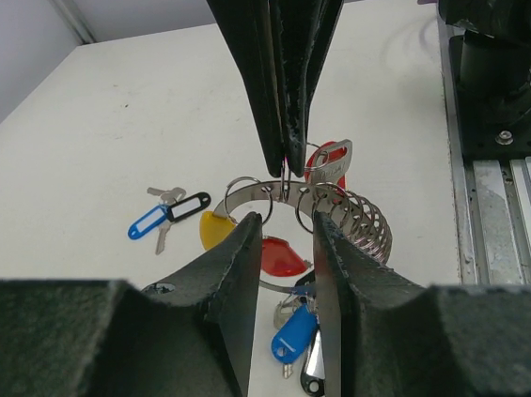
Prompt: In the camera image, which way should you not move to go from the black-tagged key near (195,204) toward the red tag near (339,153), right or left?
Response: left

Prompt: In the camera image, which way should you move to go from the black-tagged key near (195,204) toward the blue tag near (291,341), right or left?
Response: right

Prompt: Which of the blue tag near (291,341) or the red tag near (339,153) could a straight wire from the camera reach only using the longer length?
Response: the blue tag

